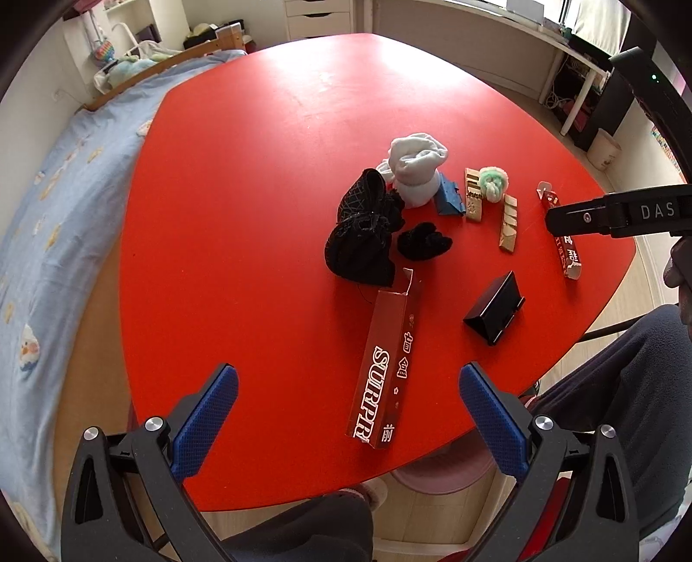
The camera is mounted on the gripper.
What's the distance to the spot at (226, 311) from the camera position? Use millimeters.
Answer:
155 millimetres
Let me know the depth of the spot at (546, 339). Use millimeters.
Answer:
140 millimetres
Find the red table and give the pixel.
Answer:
(260, 216)
